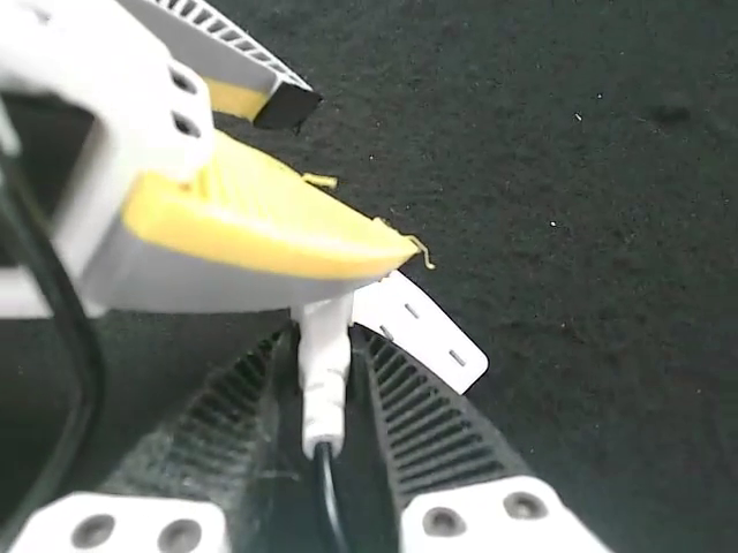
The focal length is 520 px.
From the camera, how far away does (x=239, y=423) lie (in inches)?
3.71

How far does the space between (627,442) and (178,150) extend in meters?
0.190

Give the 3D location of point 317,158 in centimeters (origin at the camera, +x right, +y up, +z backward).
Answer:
(-1.9, 4.7, -22.2)

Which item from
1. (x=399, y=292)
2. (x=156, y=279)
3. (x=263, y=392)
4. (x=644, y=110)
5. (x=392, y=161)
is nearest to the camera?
(x=156, y=279)

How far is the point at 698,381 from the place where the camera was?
0.675 feet

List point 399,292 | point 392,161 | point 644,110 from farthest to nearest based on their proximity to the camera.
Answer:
point 644,110
point 392,161
point 399,292

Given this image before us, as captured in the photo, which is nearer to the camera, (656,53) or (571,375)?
(571,375)

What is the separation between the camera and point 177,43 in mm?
112

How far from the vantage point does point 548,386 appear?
0.195m

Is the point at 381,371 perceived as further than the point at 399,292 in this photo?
No

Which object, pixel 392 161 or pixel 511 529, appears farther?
pixel 392 161

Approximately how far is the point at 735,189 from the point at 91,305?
286 mm

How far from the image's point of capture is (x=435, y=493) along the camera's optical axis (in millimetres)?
78

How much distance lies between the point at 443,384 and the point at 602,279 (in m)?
0.142

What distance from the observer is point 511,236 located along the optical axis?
220 mm

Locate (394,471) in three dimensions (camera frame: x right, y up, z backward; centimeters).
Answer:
(0.5, -3.3, -8.5)

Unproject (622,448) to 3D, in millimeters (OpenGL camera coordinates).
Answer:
(93, -65, -189)

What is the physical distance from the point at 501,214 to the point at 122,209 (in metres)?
0.183

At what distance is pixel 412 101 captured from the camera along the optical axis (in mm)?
243

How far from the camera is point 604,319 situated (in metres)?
0.211

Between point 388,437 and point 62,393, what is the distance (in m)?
0.127

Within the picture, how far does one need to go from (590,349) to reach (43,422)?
0.635ft

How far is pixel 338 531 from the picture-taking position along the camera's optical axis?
95 mm
